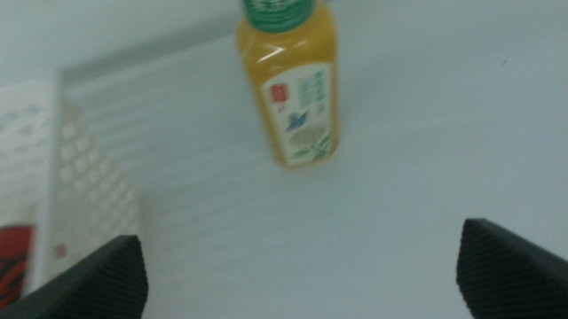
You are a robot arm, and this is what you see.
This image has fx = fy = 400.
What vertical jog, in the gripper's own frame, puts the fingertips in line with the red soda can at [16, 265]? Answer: Down 8.5 centimetres.
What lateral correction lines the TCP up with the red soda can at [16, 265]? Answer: Left 17.4 centimetres.
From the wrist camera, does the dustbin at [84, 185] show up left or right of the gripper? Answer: Left.
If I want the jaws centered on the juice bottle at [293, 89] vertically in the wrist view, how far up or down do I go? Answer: Up 2.0 centimetres.
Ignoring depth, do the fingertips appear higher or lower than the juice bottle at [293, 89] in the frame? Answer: Lower.
